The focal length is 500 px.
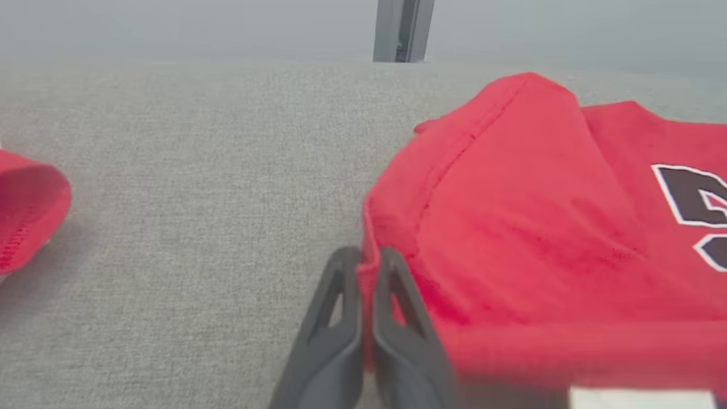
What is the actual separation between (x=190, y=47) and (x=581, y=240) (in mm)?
590

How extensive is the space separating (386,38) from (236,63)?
1.156 feet

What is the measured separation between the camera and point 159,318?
176 millimetres

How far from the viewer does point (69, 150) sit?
25.5 cm

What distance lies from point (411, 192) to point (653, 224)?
0.113 meters

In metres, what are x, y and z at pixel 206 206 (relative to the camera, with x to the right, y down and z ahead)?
(-0.069, 0.001, 0.222)

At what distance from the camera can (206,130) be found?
0.906 feet

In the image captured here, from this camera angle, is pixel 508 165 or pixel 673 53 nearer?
pixel 508 165

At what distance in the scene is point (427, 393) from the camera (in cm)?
6.8

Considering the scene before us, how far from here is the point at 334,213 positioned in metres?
0.224

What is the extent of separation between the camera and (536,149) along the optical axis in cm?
21.2

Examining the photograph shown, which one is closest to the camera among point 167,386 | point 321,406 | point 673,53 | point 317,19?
point 321,406

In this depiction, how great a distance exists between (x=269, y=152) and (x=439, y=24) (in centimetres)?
47.7

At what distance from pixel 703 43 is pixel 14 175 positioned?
2.743 ft

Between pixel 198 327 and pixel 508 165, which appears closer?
pixel 198 327

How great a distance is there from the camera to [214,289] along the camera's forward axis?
0.612 feet

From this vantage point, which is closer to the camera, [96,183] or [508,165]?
[508,165]

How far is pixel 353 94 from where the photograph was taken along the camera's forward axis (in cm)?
32.5

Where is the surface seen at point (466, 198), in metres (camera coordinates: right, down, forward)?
(0.037, -0.002, 0.181)

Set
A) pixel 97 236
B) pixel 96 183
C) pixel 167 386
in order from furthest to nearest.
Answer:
pixel 96 183 → pixel 97 236 → pixel 167 386

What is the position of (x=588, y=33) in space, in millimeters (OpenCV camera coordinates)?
(309, -236, 685)

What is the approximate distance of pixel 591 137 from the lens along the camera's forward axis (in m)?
0.229

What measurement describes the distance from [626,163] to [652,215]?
3.8cm
